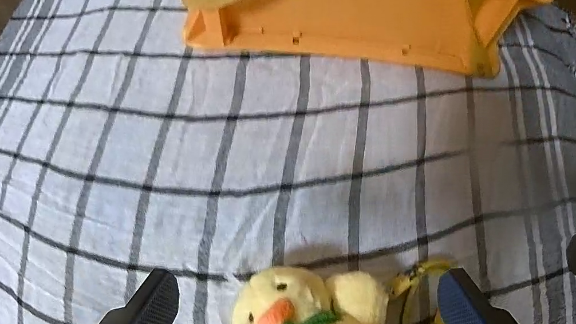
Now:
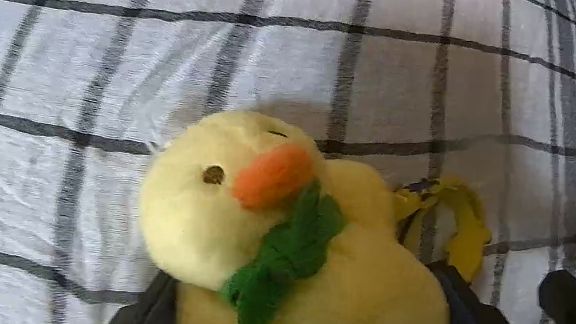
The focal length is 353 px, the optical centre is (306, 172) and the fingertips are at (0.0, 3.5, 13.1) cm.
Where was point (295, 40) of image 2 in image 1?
[319, 195]
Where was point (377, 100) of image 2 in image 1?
[376, 221]
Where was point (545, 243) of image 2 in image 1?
[527, 283]
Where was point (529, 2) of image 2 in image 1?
[492, 92]
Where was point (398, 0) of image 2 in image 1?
[383, 142]
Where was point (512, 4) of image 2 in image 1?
[476, 103]
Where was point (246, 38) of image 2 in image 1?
[288, 199]
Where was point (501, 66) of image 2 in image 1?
[469, 163]
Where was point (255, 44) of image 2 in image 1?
[294, 203]
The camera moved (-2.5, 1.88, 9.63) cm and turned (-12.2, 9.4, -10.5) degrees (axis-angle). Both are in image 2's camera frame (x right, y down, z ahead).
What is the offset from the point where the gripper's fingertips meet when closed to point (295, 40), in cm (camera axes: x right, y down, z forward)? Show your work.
Same point in image 1: (319, 195)
Lens distortion: too large to triangulate
Estimated depth ≈ 14.5 cm
Right of the camera ≈ -0.5 cm
Down from the camera ≈ -5.7 cm
From the fingertips = (right, down, depth) − fingertips = (-0.5, -5.7, 14.5) − (0.0, 3.5, 13.1) = (-0.5, -9.2, 1.4) cm
Would closing now pinch that exact spot? no
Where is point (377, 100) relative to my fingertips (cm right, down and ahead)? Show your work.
Same point in image 1: (376, 221)
Lens distortion: small
Without the rotation = (376, 221) rotated by (12.2, -9.4, 10.5) degrees = (314, 152)
Shift in x = 314 − 377 = -63 px
Pixels from centre = 314 − 306 = 8 px
Depth = (focal length × move right − pixels from centre × move ahead) / shift = (353 × (-2.5) − 8 × 9.63) / (-63) = (-882.5 − 77.04) / (-63) = -959.54 / (-63) = 15.2 cm
Right of the camera = (x − centre x) × depth / focal length = (377 − 306) × 15.2 / 353 = 3.1 cm
Down from the camera = (y − centre y) × depth / focal length = (100 − 172) × 15.2 / 353 = -3.1 cm
From the fingertips = (right, down, depth) − fingertips = (3.1, -3.1, 15.2) − (0.0, 3.5, 13.1) = (3.1, -6.6, 2.1) cm
Would closing now pinch that exact spot? no
